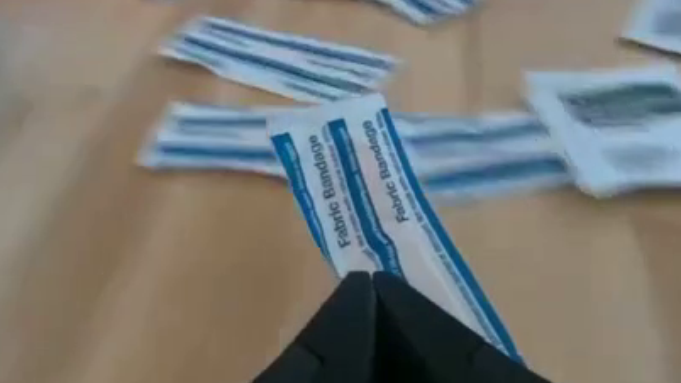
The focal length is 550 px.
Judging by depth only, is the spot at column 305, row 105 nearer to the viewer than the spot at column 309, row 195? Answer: Nope.
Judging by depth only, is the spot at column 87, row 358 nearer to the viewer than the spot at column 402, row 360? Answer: Nope.
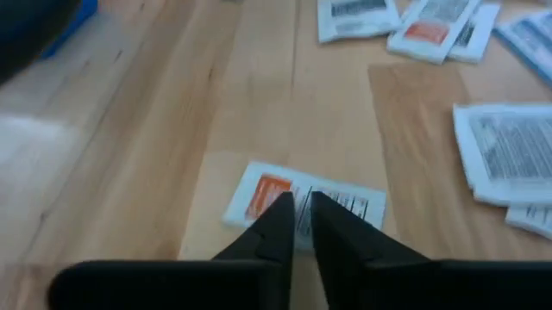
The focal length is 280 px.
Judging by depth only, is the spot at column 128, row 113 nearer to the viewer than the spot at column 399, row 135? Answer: Nope.
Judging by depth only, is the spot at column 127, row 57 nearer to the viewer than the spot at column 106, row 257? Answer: Nope.
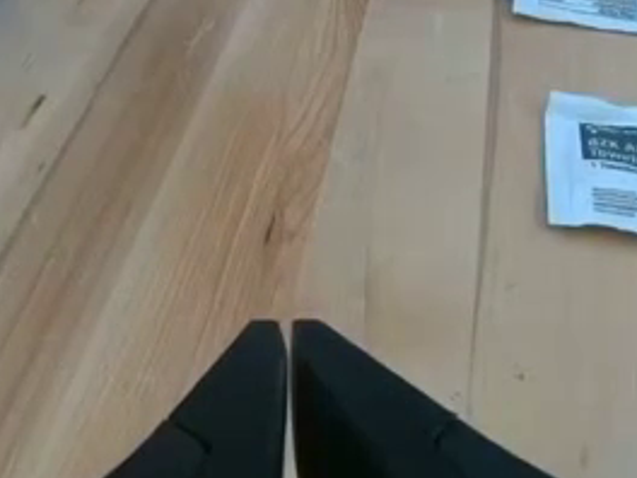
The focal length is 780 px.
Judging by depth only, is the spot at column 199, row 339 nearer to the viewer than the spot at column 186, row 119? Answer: Yep.
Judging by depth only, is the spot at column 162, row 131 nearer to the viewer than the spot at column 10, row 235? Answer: Nope.
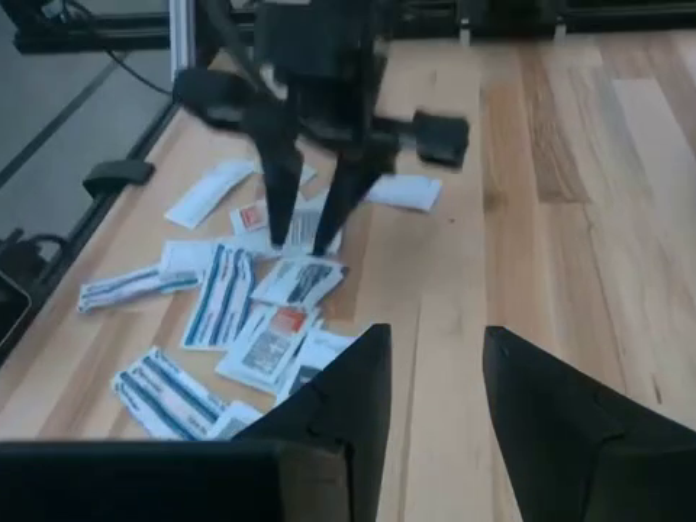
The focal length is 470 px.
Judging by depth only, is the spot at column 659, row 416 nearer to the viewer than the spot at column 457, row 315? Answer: Yep.
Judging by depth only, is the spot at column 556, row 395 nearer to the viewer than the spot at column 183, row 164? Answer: Yep.
